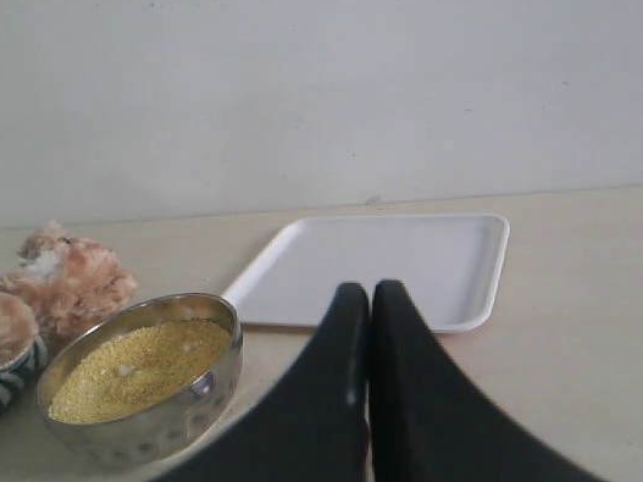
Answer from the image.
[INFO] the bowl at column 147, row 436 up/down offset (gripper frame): Down: 0.219 meters
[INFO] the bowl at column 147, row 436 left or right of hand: Left
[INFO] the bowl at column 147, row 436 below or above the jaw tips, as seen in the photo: Below
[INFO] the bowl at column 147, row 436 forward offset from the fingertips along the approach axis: 0.195 meters
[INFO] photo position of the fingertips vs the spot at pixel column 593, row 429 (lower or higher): Higher
